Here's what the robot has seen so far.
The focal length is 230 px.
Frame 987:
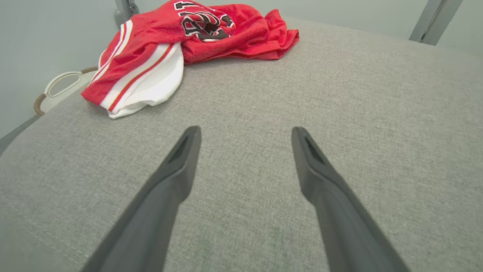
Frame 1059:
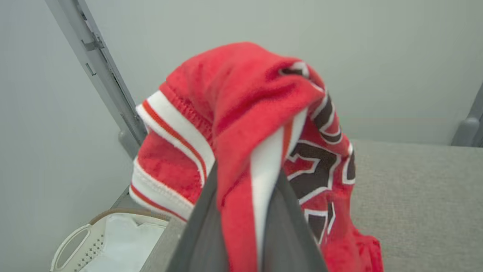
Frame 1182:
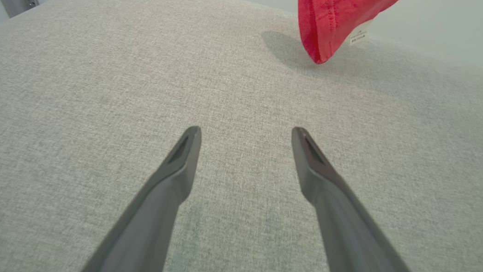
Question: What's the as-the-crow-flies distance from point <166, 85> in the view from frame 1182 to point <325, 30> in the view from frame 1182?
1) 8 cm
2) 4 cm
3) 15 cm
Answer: 3

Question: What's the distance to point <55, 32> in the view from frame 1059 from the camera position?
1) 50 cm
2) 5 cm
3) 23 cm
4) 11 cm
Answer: 1

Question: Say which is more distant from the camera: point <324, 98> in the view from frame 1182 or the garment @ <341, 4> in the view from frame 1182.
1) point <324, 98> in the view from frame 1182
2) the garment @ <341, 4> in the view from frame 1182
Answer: 1

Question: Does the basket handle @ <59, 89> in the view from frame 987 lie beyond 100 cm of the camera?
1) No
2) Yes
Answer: 1

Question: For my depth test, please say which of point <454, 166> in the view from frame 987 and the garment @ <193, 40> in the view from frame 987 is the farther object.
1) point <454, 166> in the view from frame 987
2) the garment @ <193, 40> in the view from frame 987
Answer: 2

